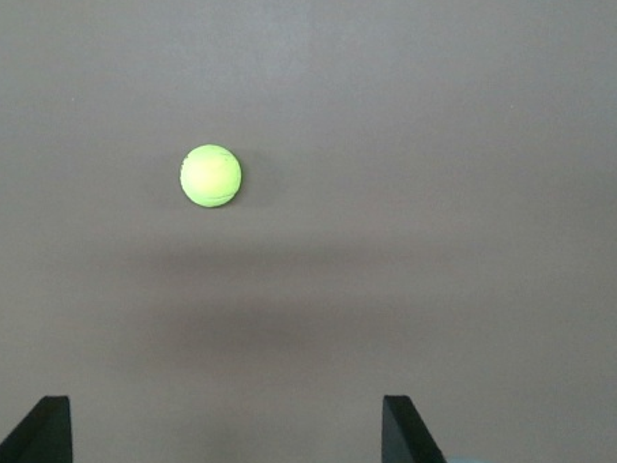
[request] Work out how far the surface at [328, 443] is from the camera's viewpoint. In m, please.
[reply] 0.671 m.
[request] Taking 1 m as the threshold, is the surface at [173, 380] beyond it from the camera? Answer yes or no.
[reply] No.
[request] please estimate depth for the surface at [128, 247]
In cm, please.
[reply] 60.8 cm.
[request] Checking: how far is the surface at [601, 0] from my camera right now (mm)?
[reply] 576 mm.
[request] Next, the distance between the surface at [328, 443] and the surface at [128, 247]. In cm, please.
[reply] 34.5 cm.
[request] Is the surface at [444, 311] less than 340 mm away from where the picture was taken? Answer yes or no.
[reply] No.
